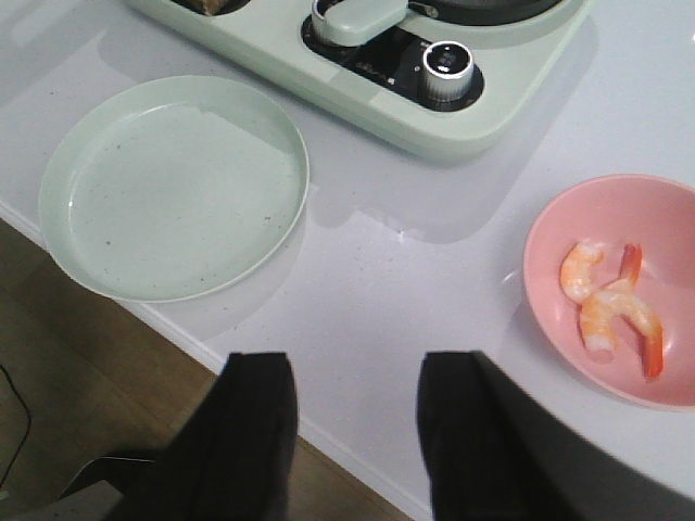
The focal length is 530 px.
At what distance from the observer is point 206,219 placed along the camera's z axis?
37.4 centimetres

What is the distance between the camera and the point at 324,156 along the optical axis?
15.84 inches

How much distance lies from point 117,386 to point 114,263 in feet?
2.926

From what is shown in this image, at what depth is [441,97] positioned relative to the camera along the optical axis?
34.2cm

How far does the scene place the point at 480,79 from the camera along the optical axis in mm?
349

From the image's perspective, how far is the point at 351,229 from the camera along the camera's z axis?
37.4 cm

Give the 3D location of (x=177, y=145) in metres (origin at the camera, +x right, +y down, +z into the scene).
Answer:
(-0.126, -0.077, 0.405)

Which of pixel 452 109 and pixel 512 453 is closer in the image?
pixel 512 453

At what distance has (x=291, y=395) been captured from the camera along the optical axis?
0.103 m

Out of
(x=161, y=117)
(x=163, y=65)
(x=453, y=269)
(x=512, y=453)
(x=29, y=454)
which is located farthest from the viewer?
(x=29, y=454)

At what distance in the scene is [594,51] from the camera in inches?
17.52

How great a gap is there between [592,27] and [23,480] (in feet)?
4.010

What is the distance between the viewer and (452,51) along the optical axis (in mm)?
338

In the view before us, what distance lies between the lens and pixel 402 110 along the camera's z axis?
344 mm

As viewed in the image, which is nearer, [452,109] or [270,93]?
[452,109]

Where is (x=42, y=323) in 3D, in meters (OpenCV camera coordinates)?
(-0.676, 0.171, 1.210)

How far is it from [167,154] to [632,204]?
31.9 centimetres

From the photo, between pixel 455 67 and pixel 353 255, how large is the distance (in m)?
0.137

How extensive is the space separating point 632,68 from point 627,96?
0.101ft

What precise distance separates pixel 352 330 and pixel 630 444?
17.3 centimetres

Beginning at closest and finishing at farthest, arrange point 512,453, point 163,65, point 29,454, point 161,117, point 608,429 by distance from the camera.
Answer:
point 512,453
point 608,429
point 161,117
point 163,65
point 29,454

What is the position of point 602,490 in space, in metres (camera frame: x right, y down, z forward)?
(0.033, 0.031, 0.069)

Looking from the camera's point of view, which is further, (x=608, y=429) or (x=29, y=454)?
(x=29, y=454)
